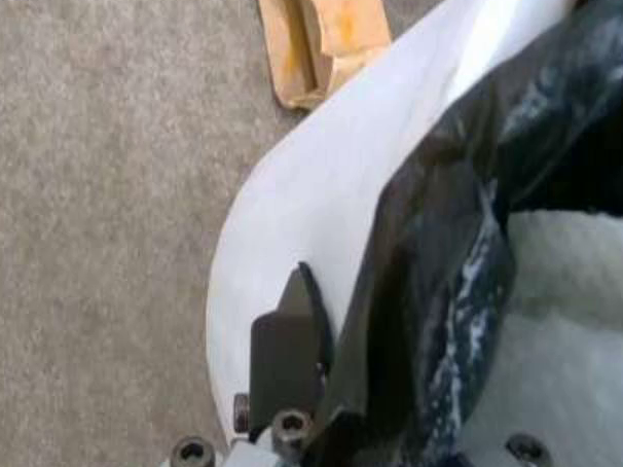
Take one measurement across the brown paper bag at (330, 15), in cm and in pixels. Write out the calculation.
True span: about 12.1 cm
Endpoints: (262, 27), (383, 6)
Span in pixels = sqrt((383 - 262)^2 + (27 - 6)^2) = 123 px
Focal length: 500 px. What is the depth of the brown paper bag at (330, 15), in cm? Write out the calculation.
Depth = focal length * true span / span in pixels = 500 * 12.1 / 123 = 49.2 cm
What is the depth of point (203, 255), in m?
0.414
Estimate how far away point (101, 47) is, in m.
0.400
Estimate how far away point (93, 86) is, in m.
0.389
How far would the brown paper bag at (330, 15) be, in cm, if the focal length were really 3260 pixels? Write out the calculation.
Depth = focal length * true span / span in pixels = 3260 * 12.1 / 123 = 320.7 cm
